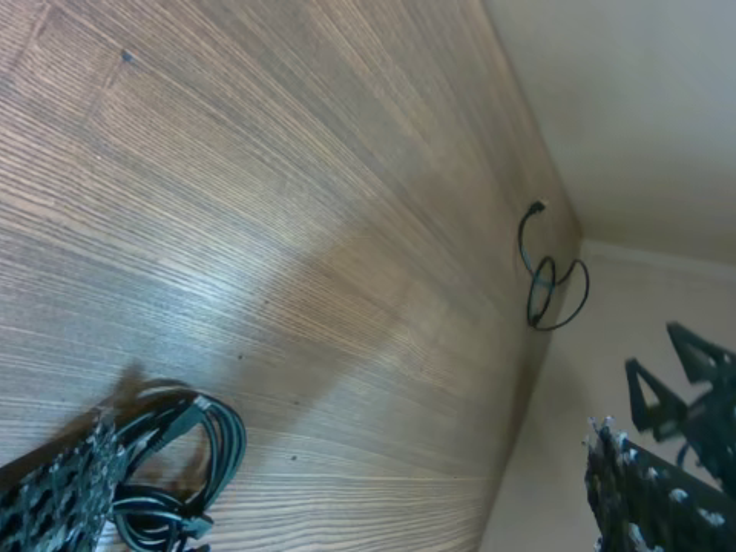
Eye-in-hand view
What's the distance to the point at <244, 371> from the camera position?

Approximately 14.5 inches.

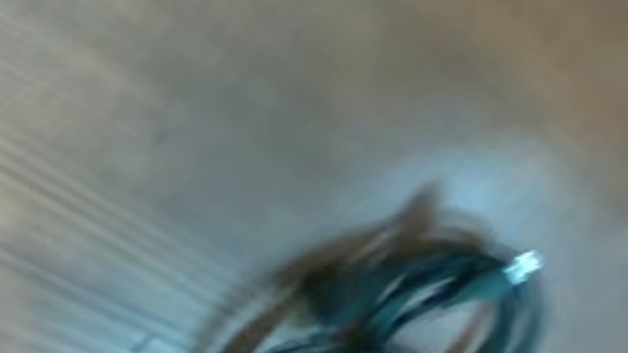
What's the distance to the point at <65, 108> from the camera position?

Approximately 9.1 inches.

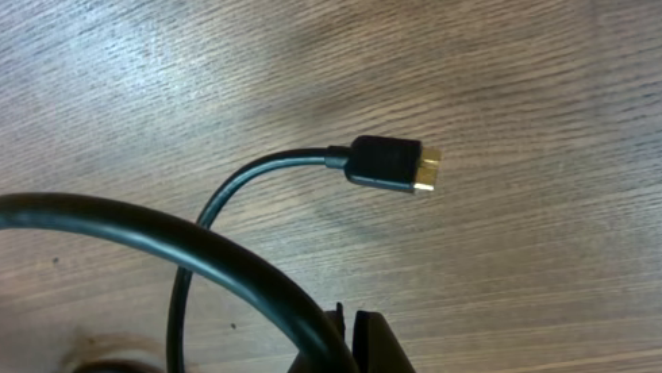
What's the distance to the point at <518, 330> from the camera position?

Approximately 8.5 inches.

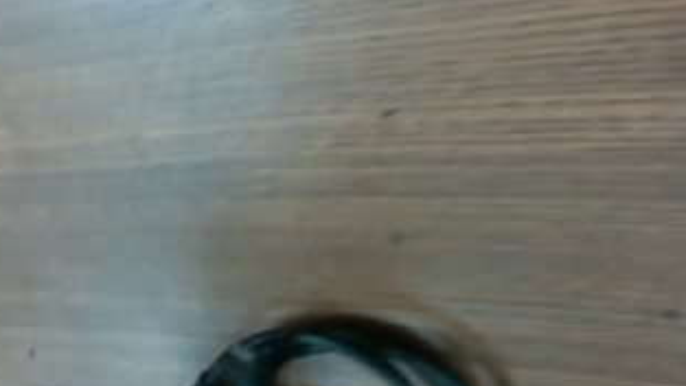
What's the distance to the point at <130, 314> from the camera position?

Approximately 11.8 inches.

